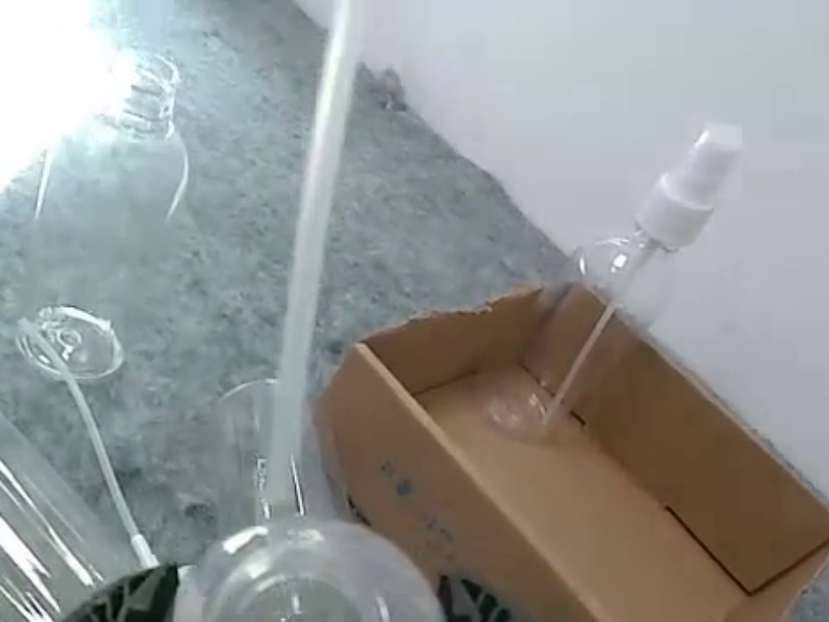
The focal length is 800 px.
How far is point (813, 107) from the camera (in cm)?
40.2
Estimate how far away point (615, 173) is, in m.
0.485
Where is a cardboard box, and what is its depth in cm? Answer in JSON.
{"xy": [648, 534], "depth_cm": 35.5}
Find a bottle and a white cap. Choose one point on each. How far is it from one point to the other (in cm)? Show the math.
Bottle: at (629, 271), depth ≈ 31.2 cm
White cap: at (675, 208), depth ≈ 29.0 cm
Offset across the image ≈ 1.9 cm
Depth offset = 31.2 - 29.0 = 2.2 cm
Distance = sqrt(offset across the image^2 + depth offset^2) = sqrt(1.9^2 + 2.2^2) = 2.9 cm
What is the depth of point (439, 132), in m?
0.566
